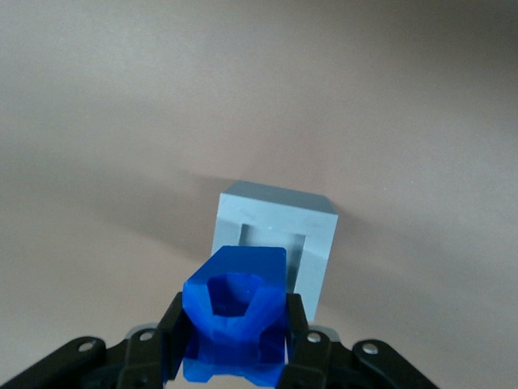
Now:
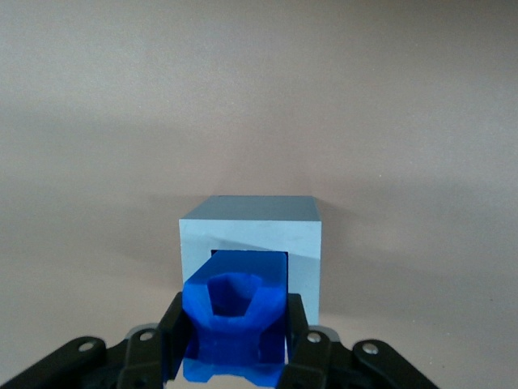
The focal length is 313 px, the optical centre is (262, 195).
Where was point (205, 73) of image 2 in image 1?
[253, 74]
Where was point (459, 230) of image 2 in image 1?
[441, 246]
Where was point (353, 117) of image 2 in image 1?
[371, 135]
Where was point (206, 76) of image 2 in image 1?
[254, 77]
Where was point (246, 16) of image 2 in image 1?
[298, 34]
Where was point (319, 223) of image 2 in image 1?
[335, 216]
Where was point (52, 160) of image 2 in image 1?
[100, 123]
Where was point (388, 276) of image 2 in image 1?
[375, 276]
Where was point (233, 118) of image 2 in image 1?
[270, 117]
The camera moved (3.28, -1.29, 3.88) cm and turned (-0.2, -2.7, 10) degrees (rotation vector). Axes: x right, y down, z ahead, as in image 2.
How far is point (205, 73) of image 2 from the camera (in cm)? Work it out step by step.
In image 1: (253, 74)
Lens distortion: small
Without the rotation = (253, 74) rotated by (0.2, 2.7, -10) degrees = (247, 75)
Parallax in x = 247 - 205 = 42 px
Pixels from centre = 247 - 262 = -15 px
Depth = (focal length · move right - pixels from centre · move ahead) / parallax = (313 · 3.28 - (-15) · 3.88) / 42 = (1026.64 - (-58.2)) / 42 = 1084.84 / 42 = 25.8 cm
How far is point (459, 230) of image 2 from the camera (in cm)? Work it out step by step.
In image 1: (441, 246)
Lens distortion: small
Without the rotation = (441, 246) rotated by (0.2, 2.7, -10) degrees = (467, 212)
Parallax in y = 212 - 230 = -18 px
Pixels from centre = 212 - 195 = 17 px
Depth = (focal length · move down - pixels from centre · move ahead) / parallax = (313 · (-1.29) - 17 · 3.88) / (-18) = (-403.77 - 65.96) / (-18) = -469.73 / (-18) = 26.1 cm
